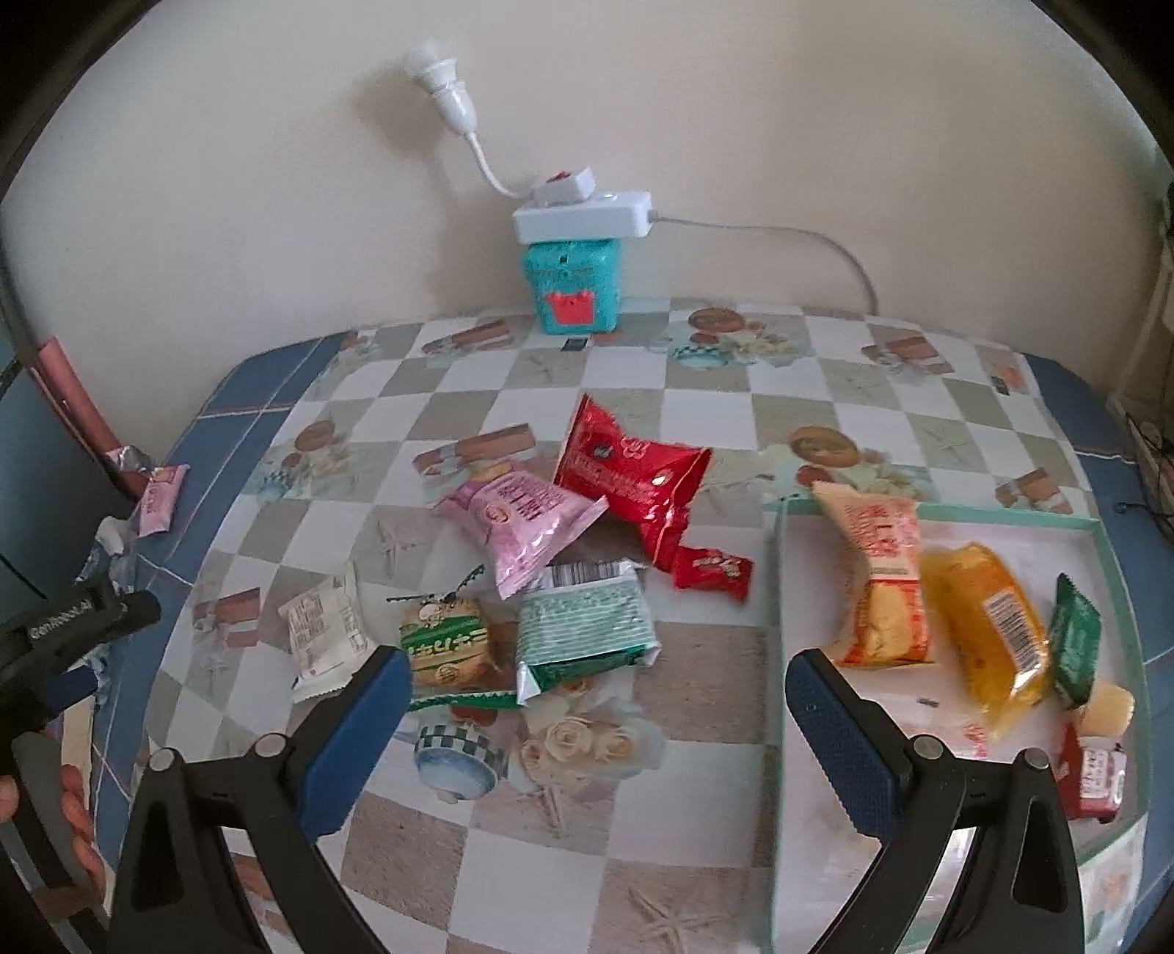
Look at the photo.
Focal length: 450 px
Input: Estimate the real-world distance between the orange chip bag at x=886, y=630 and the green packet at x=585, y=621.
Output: ~14.3 centimeters
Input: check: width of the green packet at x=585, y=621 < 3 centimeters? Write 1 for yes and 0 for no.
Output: 0
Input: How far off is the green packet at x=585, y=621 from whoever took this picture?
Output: ~20.7 centimeters
